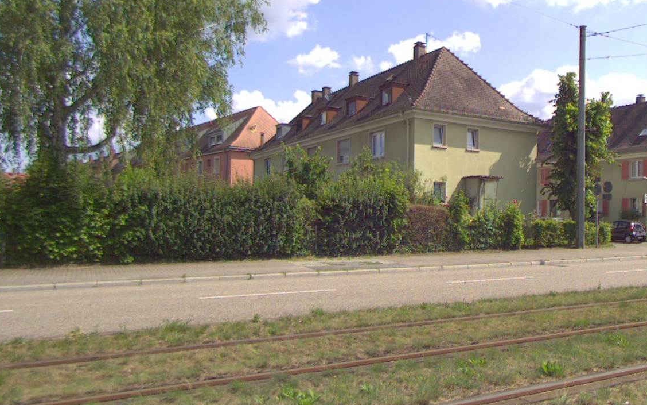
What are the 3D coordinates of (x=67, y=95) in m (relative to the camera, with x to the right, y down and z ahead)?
(-7.31, -2.99, 17.58)

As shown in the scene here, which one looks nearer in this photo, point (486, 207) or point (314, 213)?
point (314, 213)

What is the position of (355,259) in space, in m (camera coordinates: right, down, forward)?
(1.11, 1.87, 19.10)

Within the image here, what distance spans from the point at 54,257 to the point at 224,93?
794 cm

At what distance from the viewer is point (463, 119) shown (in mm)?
29096

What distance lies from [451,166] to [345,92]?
562 inches

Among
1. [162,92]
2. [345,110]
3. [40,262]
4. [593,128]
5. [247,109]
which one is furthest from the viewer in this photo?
[247,109]

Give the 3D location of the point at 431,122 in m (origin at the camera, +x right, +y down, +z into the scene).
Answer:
(5.55, -3.92, 28.50)

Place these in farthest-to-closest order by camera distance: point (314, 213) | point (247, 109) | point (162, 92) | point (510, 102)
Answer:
point (247, 109) > point (510, 102) > point (314, 213) > point (162, 92)

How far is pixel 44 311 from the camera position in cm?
975

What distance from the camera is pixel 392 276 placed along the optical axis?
48.4ft

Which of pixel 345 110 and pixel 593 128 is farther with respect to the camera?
pixel 345 110

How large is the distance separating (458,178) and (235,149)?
29.4 metres

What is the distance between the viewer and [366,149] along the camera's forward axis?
26.0 m

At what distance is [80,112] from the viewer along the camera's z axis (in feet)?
56.2

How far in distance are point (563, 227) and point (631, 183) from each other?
19.1m

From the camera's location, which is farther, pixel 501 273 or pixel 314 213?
pixel 314 213

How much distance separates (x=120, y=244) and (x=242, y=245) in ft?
12.4

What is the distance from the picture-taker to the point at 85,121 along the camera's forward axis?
56.2ft

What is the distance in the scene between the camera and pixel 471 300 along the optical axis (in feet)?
29.4

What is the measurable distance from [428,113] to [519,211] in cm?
666

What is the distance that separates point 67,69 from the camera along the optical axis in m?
17.3

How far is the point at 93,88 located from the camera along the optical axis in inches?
785
